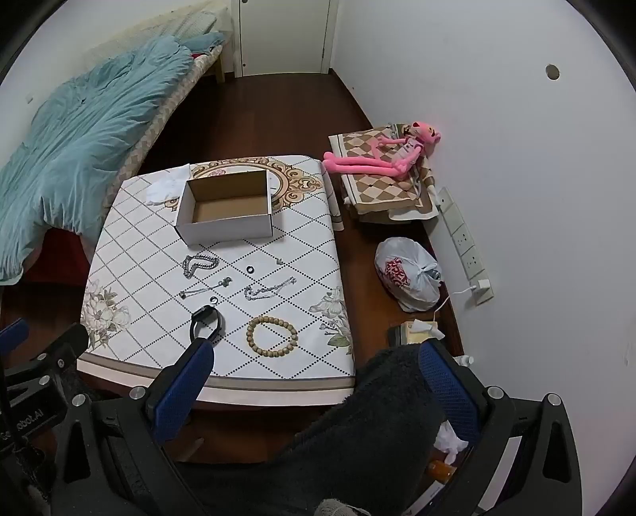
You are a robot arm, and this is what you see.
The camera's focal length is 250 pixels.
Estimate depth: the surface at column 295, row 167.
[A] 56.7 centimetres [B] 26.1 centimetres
A
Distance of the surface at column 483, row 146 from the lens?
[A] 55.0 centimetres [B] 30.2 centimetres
A
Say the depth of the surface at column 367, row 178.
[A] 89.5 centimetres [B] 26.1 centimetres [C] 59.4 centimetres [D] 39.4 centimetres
A
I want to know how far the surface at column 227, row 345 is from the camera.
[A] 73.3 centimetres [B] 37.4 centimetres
B
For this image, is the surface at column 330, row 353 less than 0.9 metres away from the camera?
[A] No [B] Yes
B
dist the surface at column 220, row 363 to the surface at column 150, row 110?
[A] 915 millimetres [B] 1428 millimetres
A
